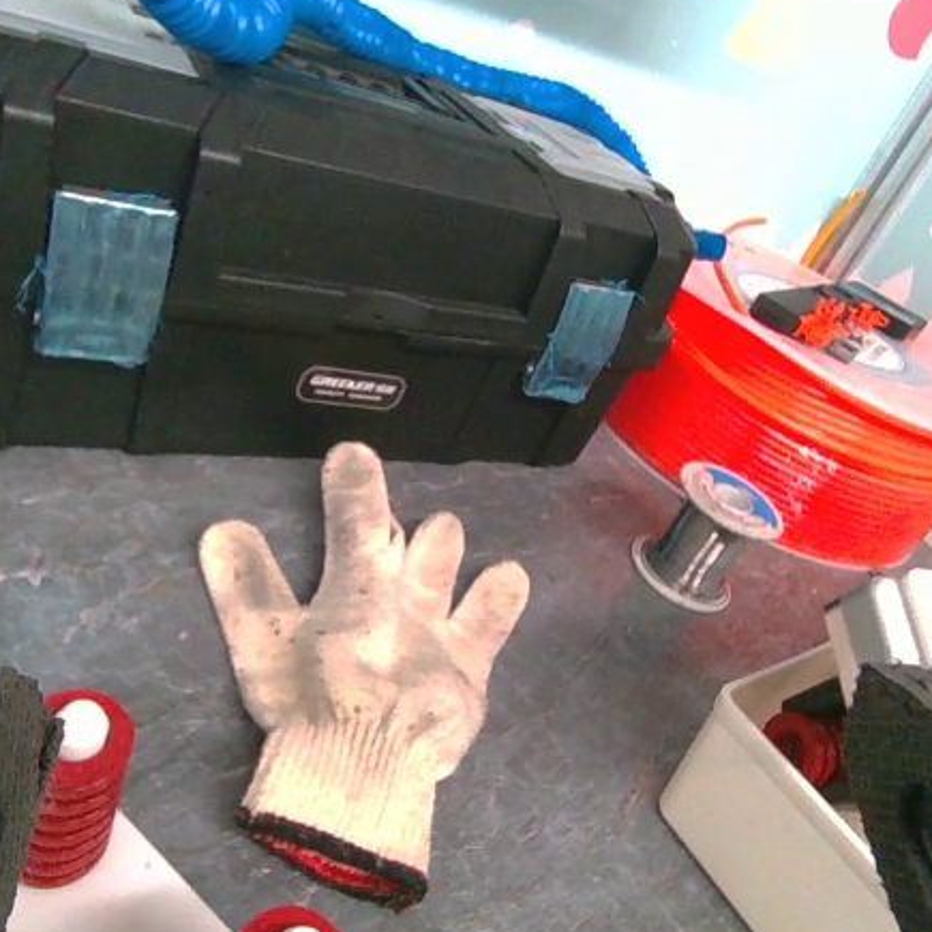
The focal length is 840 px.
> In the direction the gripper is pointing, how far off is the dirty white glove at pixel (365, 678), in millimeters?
Still 180 millimeters.
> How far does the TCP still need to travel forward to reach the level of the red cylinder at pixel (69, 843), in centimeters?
Close to 8.9 centimeters.
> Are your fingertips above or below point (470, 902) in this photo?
In the photo, the fingertips are above point (470, 902).
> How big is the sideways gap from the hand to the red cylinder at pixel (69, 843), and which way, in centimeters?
I'd say 10.8 centimeters left.
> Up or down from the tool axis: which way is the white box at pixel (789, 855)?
It's down in the gripper's frame.
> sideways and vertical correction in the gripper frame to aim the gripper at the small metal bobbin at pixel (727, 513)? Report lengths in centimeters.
It's 14.8 centimeters right and 15.6 centimeters down.
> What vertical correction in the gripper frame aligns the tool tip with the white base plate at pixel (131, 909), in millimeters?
Shift 153 millimeters down.
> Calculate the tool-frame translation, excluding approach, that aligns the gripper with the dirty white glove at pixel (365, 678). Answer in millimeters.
It's 36 millimeters left and 143 millimeters down.
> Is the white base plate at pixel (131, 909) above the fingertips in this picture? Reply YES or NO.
NO.
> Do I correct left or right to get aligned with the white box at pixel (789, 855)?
Right, I think.
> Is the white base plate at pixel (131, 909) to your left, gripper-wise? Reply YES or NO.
YES
